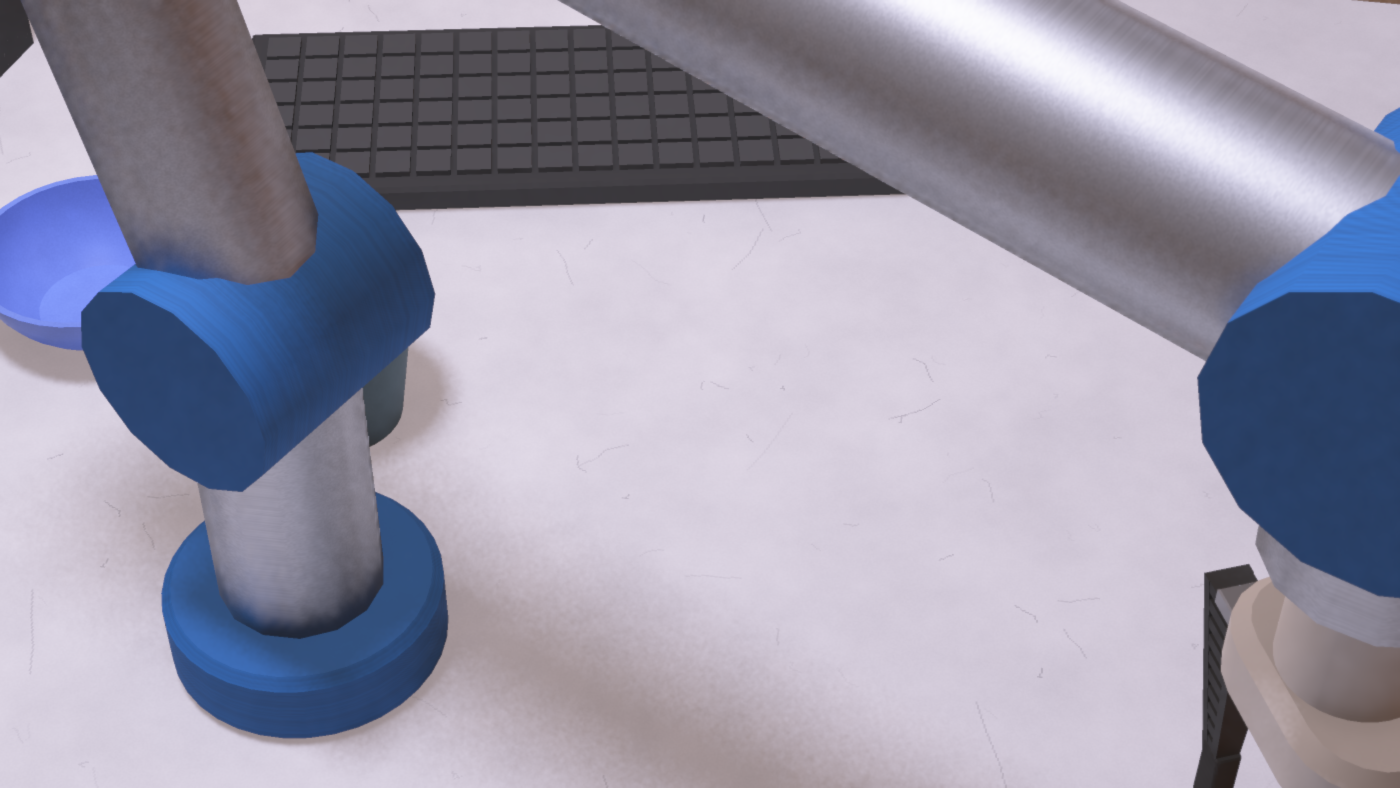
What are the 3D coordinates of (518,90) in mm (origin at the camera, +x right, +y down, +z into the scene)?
(-88, -148, 1136)

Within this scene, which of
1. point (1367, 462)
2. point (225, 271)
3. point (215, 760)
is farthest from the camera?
point (215, 760)

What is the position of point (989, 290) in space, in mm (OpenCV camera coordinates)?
(131, -47, 1058)

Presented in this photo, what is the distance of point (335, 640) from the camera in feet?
2.821

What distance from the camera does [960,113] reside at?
52.0cm

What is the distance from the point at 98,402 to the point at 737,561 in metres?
0.287

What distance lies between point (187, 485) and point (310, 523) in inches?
6.36

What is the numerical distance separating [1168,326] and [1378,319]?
2.45 inches

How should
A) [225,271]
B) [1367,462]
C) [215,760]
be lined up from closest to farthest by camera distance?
1. [1367,462]
2. [225,271]
3. [215,760]

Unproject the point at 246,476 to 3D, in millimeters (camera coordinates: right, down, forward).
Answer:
(-150, 27, 770)

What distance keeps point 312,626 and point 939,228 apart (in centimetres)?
38.1

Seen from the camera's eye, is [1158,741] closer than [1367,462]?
No

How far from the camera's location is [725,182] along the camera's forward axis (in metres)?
1.093

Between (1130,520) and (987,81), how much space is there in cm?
46.9

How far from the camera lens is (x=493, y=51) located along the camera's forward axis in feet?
3.819

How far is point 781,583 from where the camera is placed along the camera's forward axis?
3.048 feet

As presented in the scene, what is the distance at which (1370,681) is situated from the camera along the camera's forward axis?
565 millimetres

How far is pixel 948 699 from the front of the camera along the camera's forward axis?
0.887 metres

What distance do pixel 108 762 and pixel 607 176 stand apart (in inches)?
14.77

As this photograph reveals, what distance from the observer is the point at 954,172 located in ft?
1.728

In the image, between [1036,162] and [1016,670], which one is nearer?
[1036,162]

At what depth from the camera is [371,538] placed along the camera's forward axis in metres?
0.857
